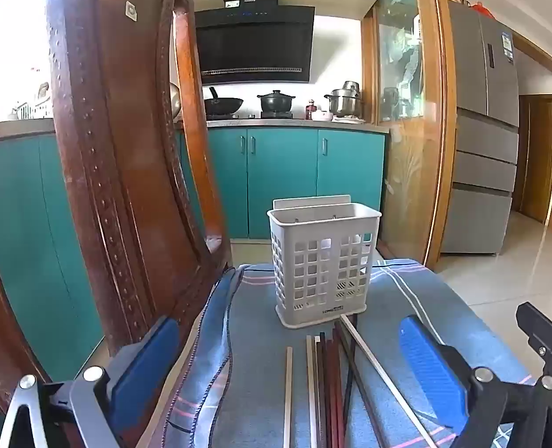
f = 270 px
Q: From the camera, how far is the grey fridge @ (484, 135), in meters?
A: Looks like 1.333 m.
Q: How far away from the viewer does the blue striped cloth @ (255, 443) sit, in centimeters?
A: About 19.1 cm.
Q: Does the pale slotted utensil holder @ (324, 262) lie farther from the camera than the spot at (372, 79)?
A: No.
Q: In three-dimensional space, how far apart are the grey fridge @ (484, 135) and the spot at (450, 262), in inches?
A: I get 36.0 in.
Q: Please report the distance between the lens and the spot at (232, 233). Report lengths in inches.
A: 69.5 in from the camera.
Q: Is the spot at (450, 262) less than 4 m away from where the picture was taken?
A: Yes.
